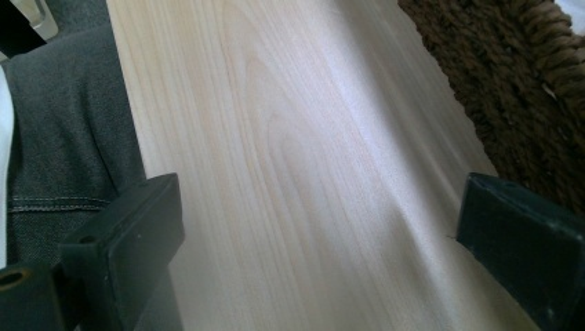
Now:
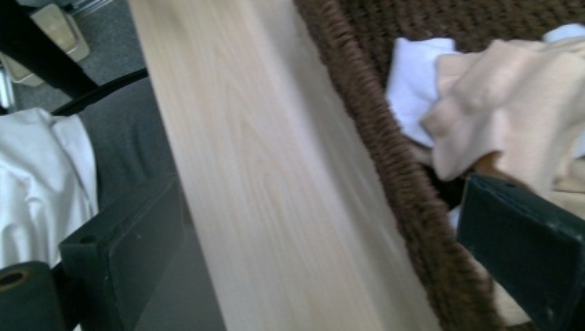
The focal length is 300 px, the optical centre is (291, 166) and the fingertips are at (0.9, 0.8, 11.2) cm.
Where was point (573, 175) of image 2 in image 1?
out of view
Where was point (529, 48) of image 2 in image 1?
out of view
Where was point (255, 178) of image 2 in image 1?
[266, 142]
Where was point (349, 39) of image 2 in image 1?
out of view
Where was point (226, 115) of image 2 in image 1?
[222, 45]
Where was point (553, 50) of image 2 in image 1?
out of view
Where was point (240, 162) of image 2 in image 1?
[241, 115]
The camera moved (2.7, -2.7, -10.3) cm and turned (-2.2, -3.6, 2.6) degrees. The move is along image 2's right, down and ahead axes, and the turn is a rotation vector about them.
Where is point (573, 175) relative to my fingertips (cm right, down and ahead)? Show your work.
In image 1: out of view, so can't triangulate
Estimated depth ≈ 18.6 cm
Right of the camera = (x − centre x) × depth / focal length = (573 − 291) × 18.6 / 300 = 17.5 cm
Down from the camera = (y − centre y) × depth / focal length = (175 − 166) × 18.6 / 300 = 0.6 cm
Offset = (right, down, depth) − fingertips = (17.5, 0.6, 18.6) − (0.9, 0.8, 11.2) = (16.6, -0.2, 7.4) cm
If I closed now, would that point be between the fingertips? no
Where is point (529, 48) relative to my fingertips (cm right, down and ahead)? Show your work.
In image 1: out of view, so can't triangulate
Estimated depth ≈ 19.1 cm
Right of the camera = (x − centre x) × depth / focal length = (529 − 291) × 19.1 / 300 = 15.2 cm
Down from the camera = (y − centre y) × depth / focal length = (48 − 166) × 19.1 / 300 = -7.5 cm
Offset = (right, down, depth) − fingertips = (15.2, -7.5, 19.1) − (0.9, 0.8, 11.2) = (14.3, -8.3, 7.9) cm
If I closed now, would that point be between the fingertips? no
